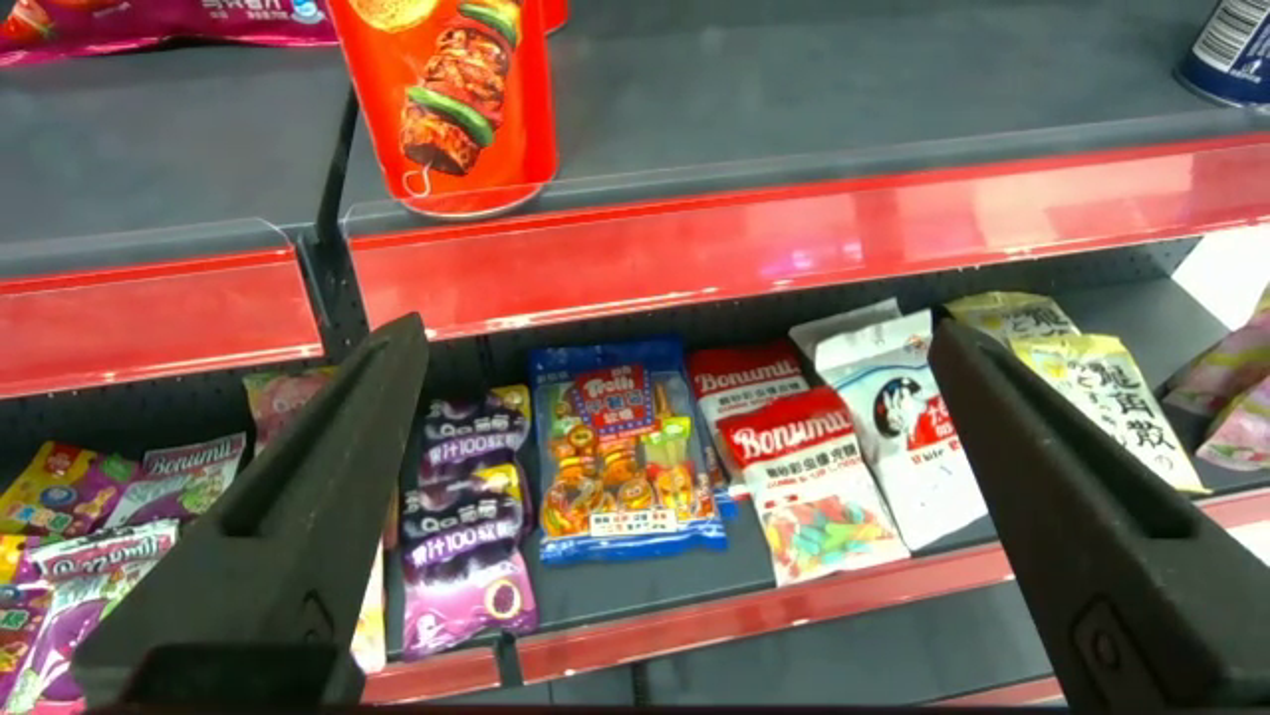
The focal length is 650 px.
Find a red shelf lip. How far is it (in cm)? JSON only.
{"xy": [794, 219], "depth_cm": 23.7}
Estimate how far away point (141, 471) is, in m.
0.64
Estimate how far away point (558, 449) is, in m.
0.61
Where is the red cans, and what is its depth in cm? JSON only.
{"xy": [447, 100], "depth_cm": 19.4}
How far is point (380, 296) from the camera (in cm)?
22.8
